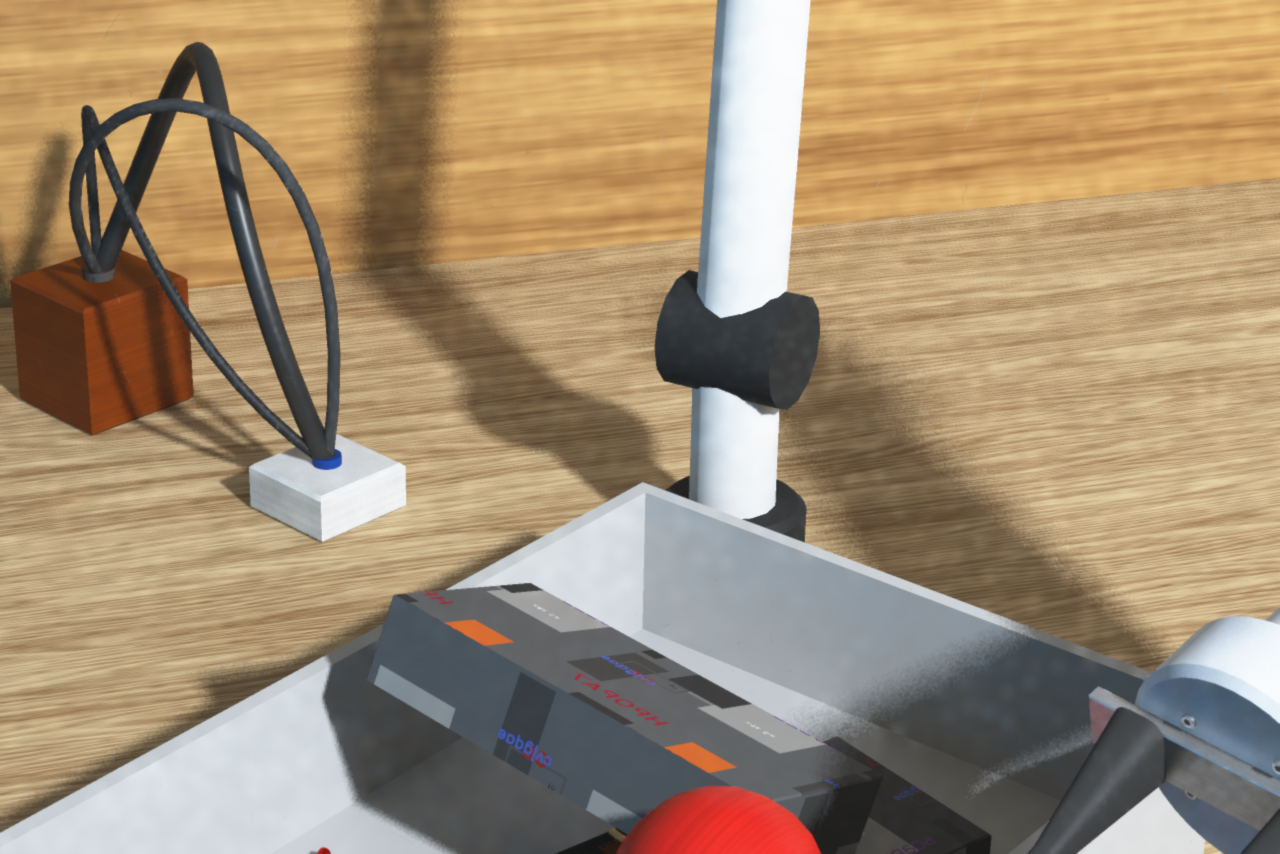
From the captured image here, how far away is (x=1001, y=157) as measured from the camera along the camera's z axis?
184.4 centimetres

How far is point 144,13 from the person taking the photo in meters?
1.630

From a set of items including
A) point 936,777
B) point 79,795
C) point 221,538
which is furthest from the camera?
point 221,538

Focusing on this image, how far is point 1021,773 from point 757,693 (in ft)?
0.434

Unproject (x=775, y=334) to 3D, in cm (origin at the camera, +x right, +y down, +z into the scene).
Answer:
(6.3, -4.3, 132.0)

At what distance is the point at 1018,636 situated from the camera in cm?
119.9

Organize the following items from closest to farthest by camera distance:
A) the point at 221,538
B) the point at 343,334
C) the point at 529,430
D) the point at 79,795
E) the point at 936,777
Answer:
the point at 79,795
the point at 936,777
the point at 221,538
the point at 529,430
the point at 343,334

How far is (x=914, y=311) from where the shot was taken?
169.9 cm

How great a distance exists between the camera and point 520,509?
1.456 meters

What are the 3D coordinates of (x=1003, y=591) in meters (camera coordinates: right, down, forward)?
(0.177, 0.080, 1.387)

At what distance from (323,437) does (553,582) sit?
20.9 centimetres

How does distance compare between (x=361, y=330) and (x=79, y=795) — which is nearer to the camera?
(x=79, y=795)

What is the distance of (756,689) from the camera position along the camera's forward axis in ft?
4.241

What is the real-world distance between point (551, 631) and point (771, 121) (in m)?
0.288

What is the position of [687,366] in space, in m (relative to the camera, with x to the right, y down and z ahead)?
(0.022, -0.029, 1.344)

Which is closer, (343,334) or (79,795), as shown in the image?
(79,795)

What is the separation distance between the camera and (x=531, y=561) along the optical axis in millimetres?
1254

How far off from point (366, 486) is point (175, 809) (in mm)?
341

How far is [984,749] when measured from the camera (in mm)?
1232

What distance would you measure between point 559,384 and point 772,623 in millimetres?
345

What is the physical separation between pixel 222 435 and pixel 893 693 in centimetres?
44.8

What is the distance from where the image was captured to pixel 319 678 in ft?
3.806
